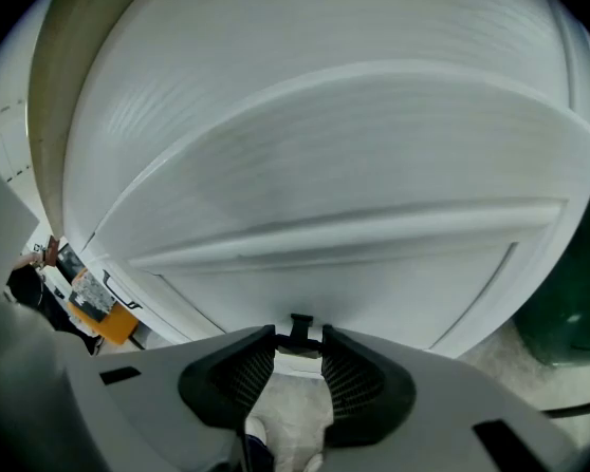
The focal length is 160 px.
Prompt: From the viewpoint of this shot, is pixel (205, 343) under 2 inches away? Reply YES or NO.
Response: NO

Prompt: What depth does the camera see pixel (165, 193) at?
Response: Estimated at 2.8 inches.

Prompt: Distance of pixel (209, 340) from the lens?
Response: Depth: 2.8 inches.

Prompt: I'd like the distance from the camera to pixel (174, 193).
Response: The camera is 2.7 inches from pixel (174, 193).

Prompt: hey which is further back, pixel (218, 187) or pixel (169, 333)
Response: It would be pixel (169, 333).

